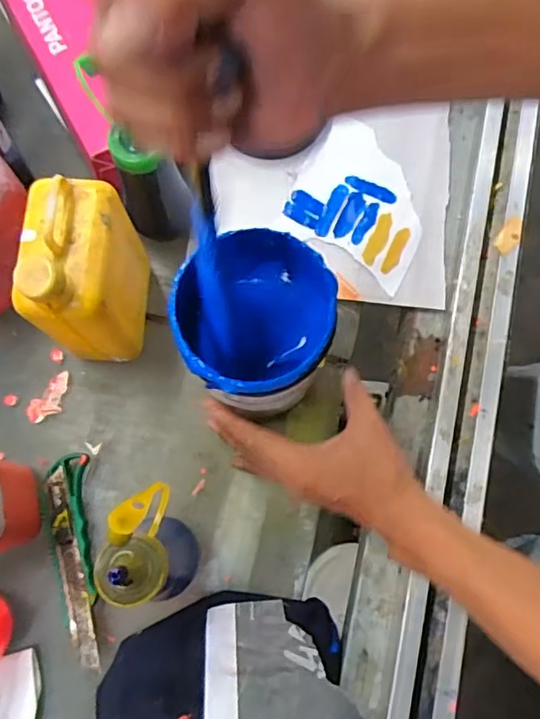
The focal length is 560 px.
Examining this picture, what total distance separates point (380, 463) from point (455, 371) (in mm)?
127

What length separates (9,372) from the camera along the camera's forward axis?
0.51m

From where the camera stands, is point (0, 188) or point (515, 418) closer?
point (0, 188)

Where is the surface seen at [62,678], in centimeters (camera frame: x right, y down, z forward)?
(-16.5, 25.3, 44.6)

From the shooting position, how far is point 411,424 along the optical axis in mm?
497

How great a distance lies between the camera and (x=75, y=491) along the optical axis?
46.9cm

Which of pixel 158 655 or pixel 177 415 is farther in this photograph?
pixel 177 415

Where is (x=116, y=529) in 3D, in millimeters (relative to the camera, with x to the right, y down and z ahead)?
(-81, 90, 298)

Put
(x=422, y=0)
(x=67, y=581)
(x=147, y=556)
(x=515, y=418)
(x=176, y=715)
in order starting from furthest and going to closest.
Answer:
(x=515, y=418) → (x=67, y=581) → (x=176, y=715) → (x=147, y=556) → (x=422, y=0)

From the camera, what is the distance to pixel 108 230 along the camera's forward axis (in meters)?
0.41

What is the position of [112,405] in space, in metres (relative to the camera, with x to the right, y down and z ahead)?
(-0.140, 0.041, 0.503)

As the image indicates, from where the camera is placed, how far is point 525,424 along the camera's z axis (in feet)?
2.24

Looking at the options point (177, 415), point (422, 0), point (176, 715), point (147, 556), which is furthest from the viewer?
point (177, 415)

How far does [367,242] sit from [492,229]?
129 millimetres

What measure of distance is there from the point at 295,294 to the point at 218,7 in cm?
22.0

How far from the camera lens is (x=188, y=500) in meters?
0.48

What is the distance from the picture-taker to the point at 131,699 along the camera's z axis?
1.339 ft

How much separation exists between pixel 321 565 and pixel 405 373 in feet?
1.97

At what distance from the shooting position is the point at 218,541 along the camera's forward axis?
0.47m

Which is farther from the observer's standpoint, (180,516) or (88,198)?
(180,516)

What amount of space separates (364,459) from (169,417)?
18.5 cm

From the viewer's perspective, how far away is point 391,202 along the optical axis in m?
0.55

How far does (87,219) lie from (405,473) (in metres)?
0.29
